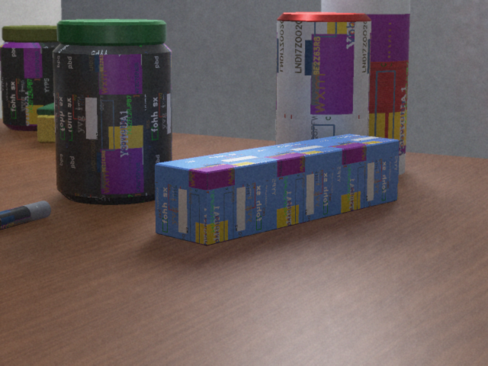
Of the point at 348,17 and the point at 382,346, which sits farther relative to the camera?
the point at 348,17

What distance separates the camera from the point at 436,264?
535 mm

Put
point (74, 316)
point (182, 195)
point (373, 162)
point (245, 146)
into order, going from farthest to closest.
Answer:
1. point (245, 146)
2. point (373, 162)
3. point (182, 195)
4. point (74, 316)

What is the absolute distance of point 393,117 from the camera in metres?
0.779

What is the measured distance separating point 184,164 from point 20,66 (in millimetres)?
478

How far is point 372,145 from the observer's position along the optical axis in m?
0.668

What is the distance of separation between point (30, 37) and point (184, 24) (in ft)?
1.299

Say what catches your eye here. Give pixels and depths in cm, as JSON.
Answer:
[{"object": "jar", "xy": [27, 73], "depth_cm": 101.8}, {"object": "can", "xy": [322, 75], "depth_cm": 70.6}]

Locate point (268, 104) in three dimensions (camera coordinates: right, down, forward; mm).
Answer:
(32, -101, 1338)

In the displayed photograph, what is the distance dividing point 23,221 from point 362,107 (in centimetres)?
24.9

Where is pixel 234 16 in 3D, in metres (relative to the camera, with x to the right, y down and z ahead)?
(-0.012, -0.214, 1.343)

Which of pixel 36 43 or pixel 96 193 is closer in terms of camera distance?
pixel 96 193

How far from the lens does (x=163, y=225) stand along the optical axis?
1.946ft

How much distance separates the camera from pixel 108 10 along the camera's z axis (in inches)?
56.70

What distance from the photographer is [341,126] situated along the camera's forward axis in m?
0.714

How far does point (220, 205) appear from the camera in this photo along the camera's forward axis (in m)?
0.574

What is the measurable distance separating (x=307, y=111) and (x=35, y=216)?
201 millimetres

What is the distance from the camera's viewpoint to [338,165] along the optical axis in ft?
2.118
